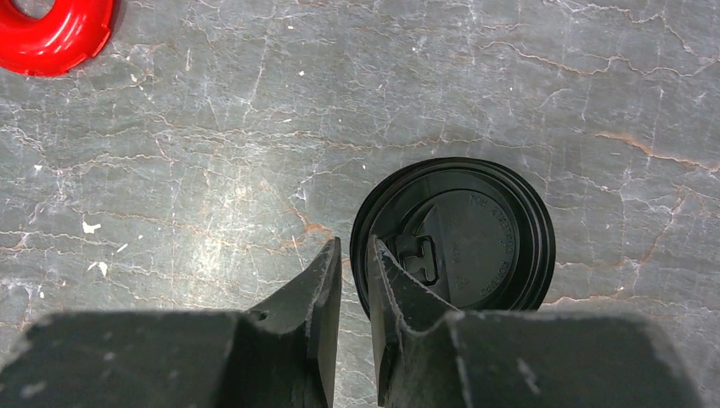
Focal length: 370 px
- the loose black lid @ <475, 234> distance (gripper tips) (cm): 7
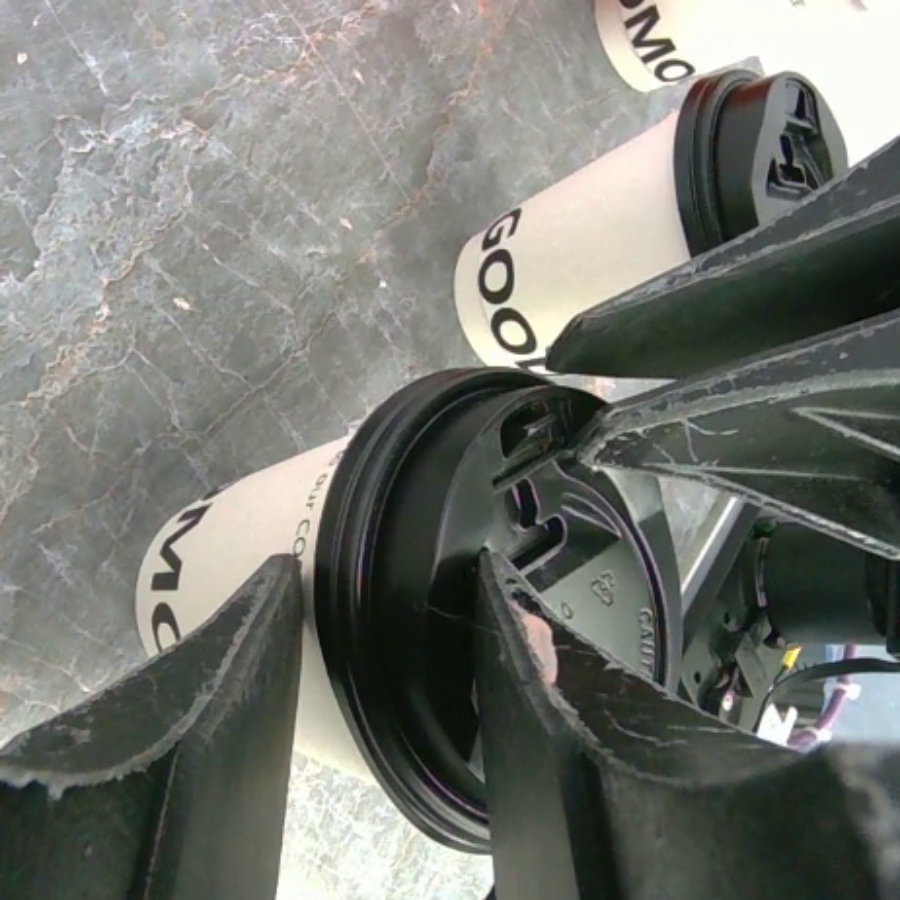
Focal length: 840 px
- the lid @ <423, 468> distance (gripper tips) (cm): 2
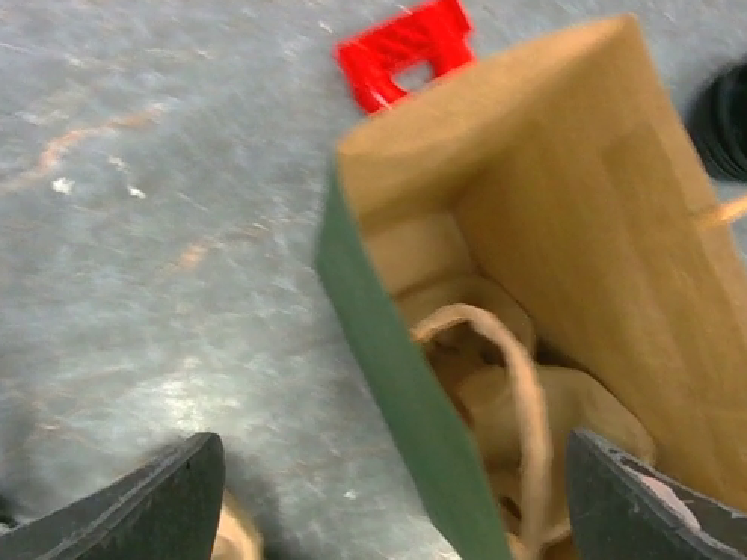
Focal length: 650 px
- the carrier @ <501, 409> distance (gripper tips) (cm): 24
